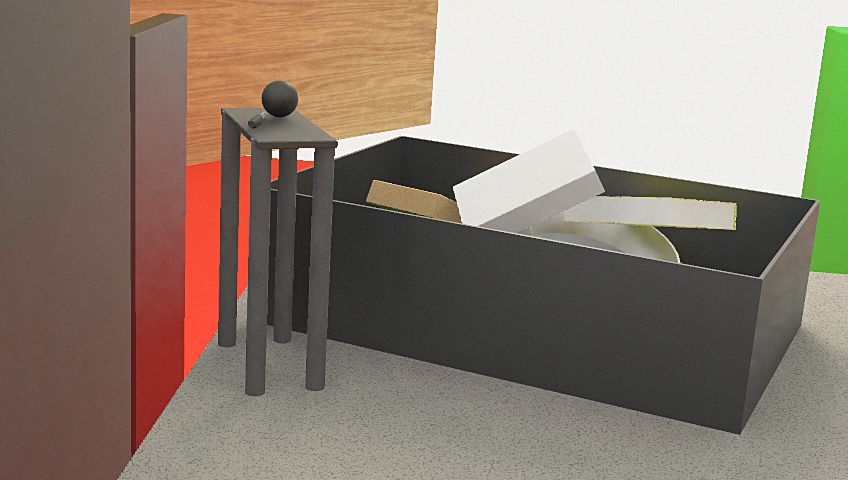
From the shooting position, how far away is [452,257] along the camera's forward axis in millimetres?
1391

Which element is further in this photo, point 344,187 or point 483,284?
point 344,187

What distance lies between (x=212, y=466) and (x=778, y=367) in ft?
2.321

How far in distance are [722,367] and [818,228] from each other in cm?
264.4

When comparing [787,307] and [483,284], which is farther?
[787,307]

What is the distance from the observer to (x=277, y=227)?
1.431 meters

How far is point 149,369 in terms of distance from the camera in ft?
10.012

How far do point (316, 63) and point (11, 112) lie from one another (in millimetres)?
5222

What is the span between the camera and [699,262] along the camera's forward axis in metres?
1.681

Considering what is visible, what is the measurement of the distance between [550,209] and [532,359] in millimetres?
187

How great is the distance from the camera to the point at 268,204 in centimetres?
126.0

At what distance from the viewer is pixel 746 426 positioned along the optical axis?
131.7 centimetres

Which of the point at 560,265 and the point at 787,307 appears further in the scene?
the point at 787,307

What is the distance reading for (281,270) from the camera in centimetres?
144.0

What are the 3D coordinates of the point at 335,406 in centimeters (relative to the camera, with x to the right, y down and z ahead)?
(-9.2, 17.4, 130.1)

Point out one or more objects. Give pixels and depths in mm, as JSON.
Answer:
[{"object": "ball", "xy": [279, 98], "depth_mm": 1332}, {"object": "box", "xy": [530, 186], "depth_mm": 1476}]

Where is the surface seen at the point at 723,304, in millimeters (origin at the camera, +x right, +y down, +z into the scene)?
(305, 66, 1271)

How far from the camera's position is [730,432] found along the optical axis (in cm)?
129.9
